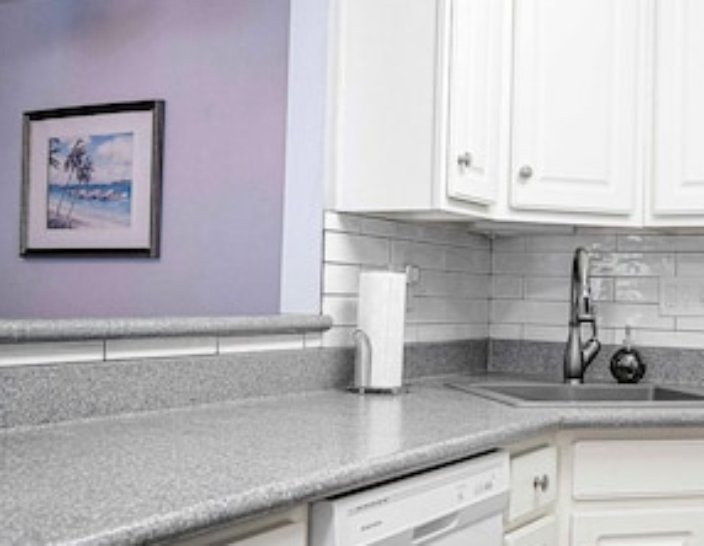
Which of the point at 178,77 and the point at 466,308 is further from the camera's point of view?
the point at 178,77

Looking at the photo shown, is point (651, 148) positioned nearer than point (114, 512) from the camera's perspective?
No

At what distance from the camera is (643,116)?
9.14 feet

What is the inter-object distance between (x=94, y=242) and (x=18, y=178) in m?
0.51

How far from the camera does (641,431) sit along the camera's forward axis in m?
2.28

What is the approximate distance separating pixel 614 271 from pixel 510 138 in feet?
2.19

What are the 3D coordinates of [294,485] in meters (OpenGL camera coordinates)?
(-0.08, -0.29, -1.36)

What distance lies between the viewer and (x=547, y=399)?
9.44 feet

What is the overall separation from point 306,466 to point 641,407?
3.91ft

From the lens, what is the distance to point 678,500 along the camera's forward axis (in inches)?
90.6

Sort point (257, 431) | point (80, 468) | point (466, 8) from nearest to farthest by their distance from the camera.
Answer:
point (80, 468) → point (257, 431) → point (466, 8)

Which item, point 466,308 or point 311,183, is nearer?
point 311,183

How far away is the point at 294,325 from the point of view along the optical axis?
2.43m

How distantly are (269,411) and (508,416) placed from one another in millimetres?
512

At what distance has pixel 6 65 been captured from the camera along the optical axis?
174 inches

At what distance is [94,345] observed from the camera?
1978 millimetres

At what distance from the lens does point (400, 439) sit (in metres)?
1.78

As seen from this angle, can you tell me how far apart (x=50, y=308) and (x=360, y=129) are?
2100mm

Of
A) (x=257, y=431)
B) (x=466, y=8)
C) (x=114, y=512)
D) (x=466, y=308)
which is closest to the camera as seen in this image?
(x=114, y=512)

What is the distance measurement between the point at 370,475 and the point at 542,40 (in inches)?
64.1

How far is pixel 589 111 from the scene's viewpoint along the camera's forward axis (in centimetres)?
276

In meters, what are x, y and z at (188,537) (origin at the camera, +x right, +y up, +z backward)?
(-0.20, -0.32, -1.24)

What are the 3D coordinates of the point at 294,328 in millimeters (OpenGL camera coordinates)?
(-136, -135, -2435)
